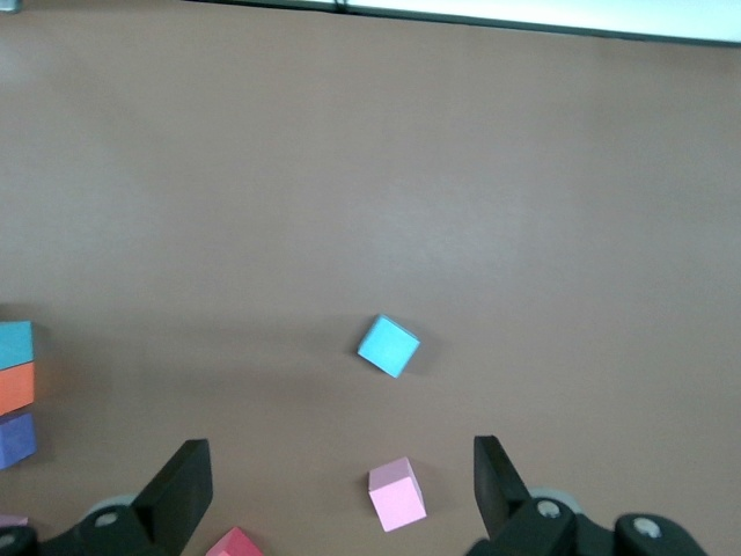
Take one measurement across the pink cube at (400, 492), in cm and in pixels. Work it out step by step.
True size: about 6.5 cm
Edges: (373, 503), (418, 485)
Size in the image = sqrt((418 - 373)^2 + (503 - 485)^2) = 48 px
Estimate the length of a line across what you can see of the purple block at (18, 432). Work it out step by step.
True size: about 6.3 cm
Edges: (18, 414), (18, 461)
Size in the image = 461 - 414 = 47 px
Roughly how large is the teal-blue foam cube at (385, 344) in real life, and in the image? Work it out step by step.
True size: about 6.5 cm
Edges: (368, 333), (409, 359)
Size in the image = sqrt((409 - 368)^2 + (359 - 333)^2) = 49 px
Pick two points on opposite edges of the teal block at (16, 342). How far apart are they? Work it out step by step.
True size: about 5.9 cm
Edges: (16, 322), (16, 365)
Size in the image = 365 - 322 = 43 px
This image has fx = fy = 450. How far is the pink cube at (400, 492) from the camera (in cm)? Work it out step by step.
Distance = focal length * true size / size in the image = 450 * 6.5 / 48 = 60.9 cm
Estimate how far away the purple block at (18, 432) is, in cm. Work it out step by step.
Distance = focal length * true size / size in the image = 450 * 6.3 / 47 = 60.3 cm
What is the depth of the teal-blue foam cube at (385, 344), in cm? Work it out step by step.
Distance = focal length * true size / size in the image = 450 * 6.5 / 49 = 59.7 cm
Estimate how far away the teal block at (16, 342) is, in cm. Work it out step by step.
Distance = focal length * true size / size in the image = 450 * 5.9 / 43 = 61.7 cm
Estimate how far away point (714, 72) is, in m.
0.650
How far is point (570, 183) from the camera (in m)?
0.652
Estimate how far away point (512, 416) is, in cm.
65.8
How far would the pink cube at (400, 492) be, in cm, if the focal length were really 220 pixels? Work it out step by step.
Distance = focal length * true size / size in the image = 220 * 6.5 / 48 = 29.8 cm
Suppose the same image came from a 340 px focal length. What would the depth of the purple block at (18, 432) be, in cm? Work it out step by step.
Distance = focal length * true size / size in the image = 340 * 6.3 / 47 = 45.6 cm
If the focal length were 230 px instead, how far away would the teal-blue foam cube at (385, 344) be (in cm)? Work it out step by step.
Distance = focal length * true size / size in the image = 230 * 6.5 / 49 = 30.5 cm
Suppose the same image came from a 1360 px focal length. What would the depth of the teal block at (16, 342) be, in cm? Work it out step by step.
Distance = focal length * true size / size in the image = 1360 * 5.9 / 43 = 186.6 cm
